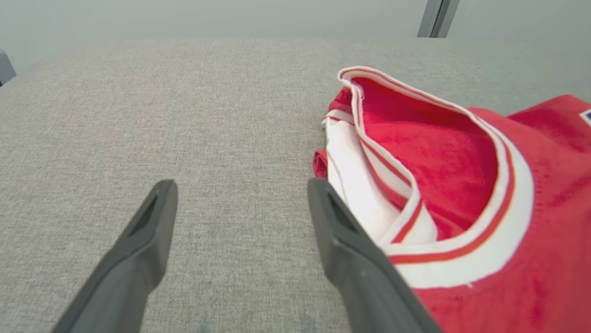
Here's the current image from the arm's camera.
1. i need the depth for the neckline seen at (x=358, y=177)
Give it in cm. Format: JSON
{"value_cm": 18.8}
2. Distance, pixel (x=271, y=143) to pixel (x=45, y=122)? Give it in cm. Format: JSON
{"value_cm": 19.7}
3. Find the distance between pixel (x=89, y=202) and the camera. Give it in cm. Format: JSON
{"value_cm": 18.8}
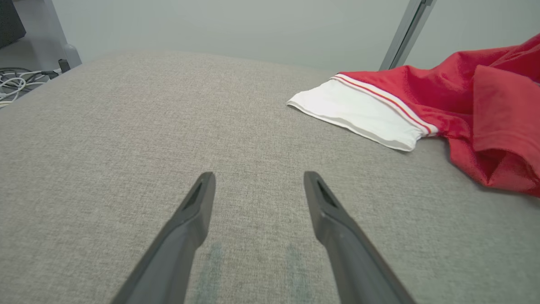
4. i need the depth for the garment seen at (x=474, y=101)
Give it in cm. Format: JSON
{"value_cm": 21.9}
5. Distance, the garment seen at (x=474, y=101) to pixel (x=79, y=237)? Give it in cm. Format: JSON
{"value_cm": 34.7}
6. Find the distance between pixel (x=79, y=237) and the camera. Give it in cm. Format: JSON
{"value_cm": 12.8}
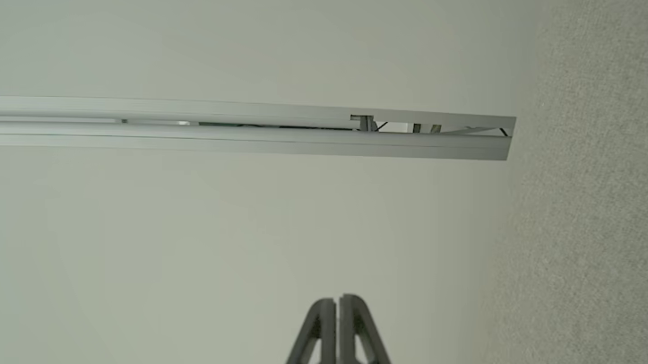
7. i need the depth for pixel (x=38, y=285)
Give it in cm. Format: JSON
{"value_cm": 79.9}
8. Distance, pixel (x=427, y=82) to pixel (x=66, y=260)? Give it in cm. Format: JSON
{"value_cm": 68.2}
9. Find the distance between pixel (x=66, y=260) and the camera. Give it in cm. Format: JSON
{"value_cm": 78.3}
